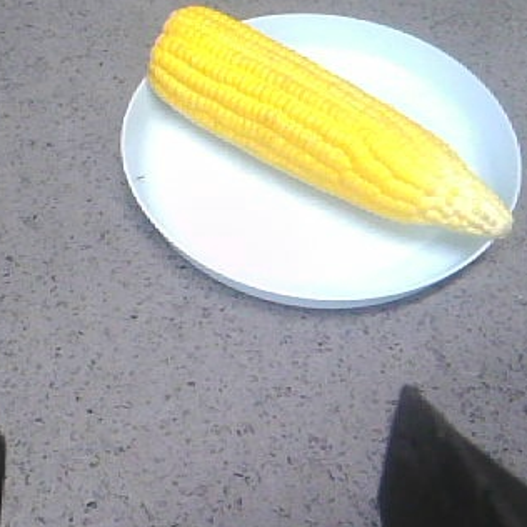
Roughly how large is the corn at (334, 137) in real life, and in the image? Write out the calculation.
True span ~ 17.8 cm
Endpoints: (159, 39), (506, 233)
Apparent span = sqrt((506 - 159)**2 + (233 - 39)**2) = 398 px
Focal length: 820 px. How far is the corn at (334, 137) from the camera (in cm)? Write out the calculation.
Distance from the camera = focal length * true span / apparent span = 820 * 17.8 / 398 = 36.7 cm
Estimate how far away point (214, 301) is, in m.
0.349
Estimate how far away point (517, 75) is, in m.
0.438
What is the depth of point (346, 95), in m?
0.356
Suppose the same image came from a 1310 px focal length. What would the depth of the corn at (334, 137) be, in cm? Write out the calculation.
Distance from the camera = focal length * true span / apparent span = 1310 * 17.8 / 398 = 58.6 cm
